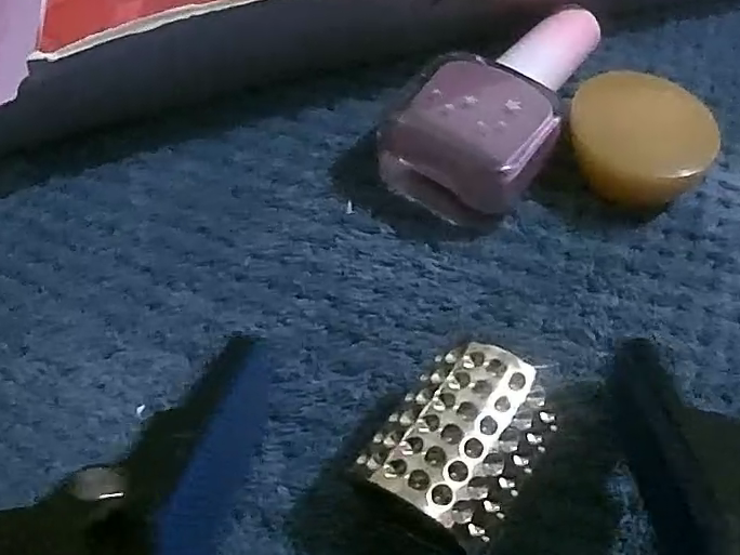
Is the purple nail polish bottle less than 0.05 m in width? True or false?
True

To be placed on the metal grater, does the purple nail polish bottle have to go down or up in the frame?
Down

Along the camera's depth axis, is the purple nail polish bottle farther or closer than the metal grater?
Farther

